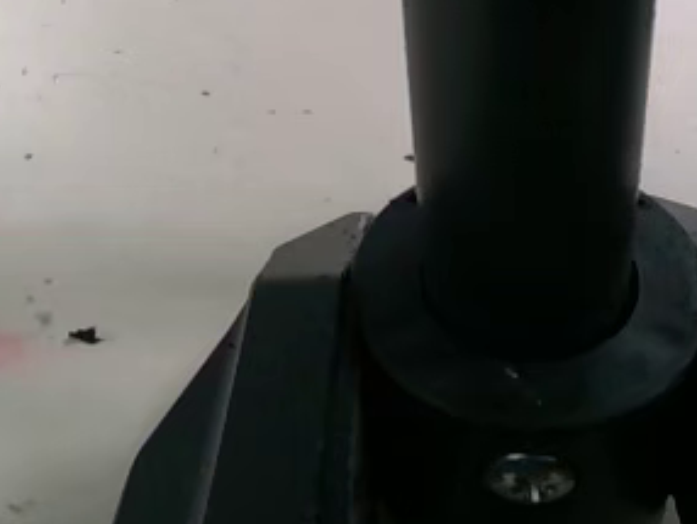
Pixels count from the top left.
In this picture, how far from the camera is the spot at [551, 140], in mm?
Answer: About 62 millimetres
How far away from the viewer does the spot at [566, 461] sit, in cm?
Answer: About 7.0 centimetres
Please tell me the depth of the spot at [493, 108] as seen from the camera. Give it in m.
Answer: About 0.061 metres
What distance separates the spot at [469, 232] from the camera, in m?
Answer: About 0.068 metres
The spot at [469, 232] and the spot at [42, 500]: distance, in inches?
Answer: About 2.1 inches
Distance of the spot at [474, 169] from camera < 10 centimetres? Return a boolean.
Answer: True
